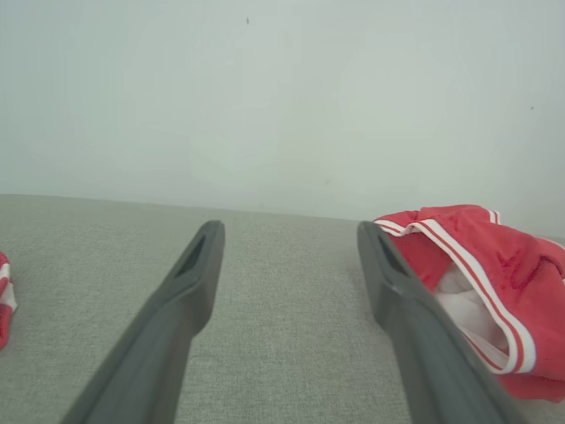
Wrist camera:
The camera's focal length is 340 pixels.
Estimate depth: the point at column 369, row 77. Approx. 58.3 cm
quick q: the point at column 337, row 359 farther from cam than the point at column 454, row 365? Yes
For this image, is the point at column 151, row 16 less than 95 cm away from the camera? Yes
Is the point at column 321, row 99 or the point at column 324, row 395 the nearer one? The point at column 324, row 395
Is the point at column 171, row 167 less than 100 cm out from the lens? Yes
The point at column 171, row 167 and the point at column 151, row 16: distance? Approx. 23.7 cm
